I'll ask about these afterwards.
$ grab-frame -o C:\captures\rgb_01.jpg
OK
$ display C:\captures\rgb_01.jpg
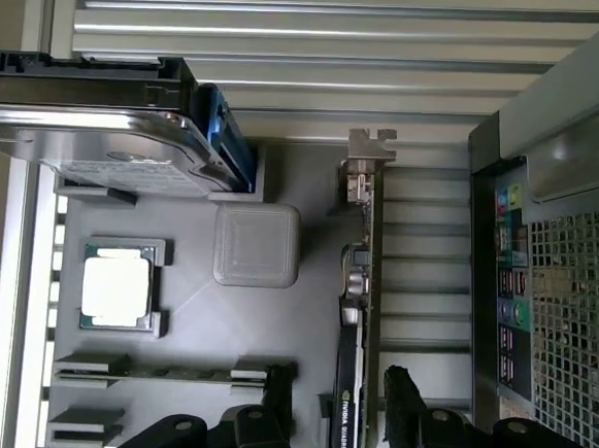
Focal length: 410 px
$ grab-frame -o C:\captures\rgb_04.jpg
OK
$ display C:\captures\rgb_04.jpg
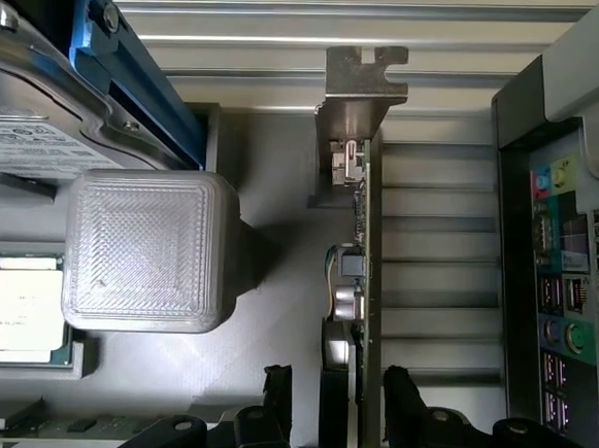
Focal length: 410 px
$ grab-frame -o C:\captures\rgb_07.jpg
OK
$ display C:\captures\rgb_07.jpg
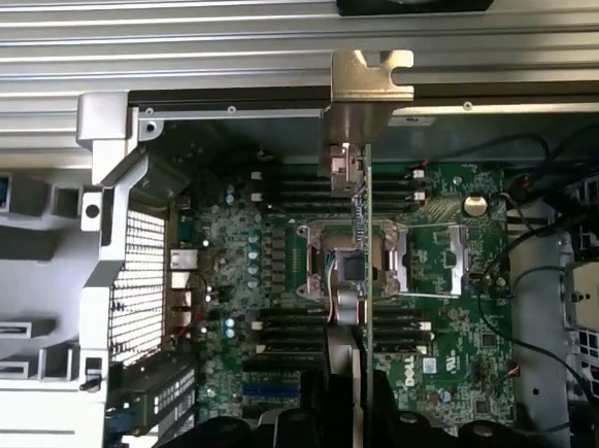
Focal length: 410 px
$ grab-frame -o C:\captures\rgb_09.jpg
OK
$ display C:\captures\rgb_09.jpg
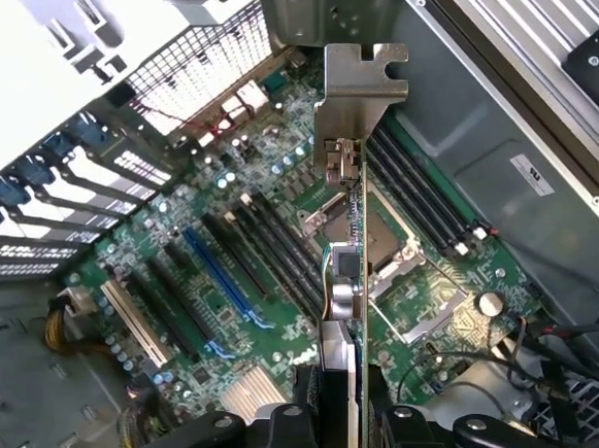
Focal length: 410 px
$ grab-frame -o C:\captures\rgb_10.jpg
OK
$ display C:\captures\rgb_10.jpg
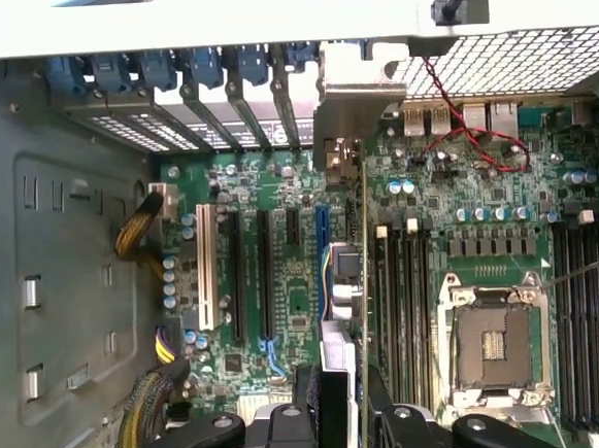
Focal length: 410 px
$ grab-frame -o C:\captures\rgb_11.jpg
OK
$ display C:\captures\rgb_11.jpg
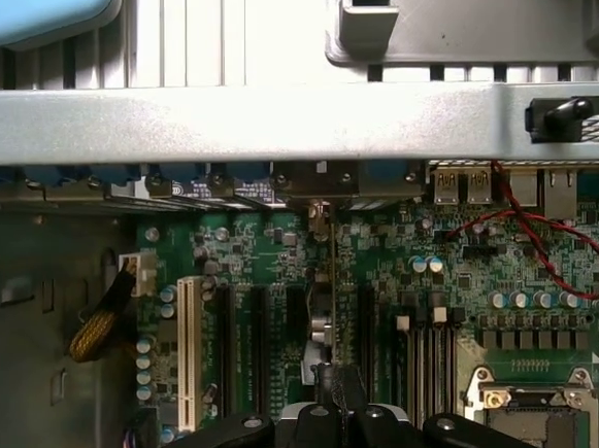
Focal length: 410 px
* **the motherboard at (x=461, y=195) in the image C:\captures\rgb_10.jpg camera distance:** 28.4cm
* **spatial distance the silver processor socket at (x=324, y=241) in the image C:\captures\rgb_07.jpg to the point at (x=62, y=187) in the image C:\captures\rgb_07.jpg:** 24.9cm
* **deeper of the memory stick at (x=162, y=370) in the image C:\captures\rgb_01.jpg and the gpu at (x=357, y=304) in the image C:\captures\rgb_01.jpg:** the memory stick
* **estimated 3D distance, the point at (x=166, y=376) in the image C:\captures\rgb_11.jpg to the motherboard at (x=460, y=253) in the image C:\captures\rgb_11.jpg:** 18.9cm
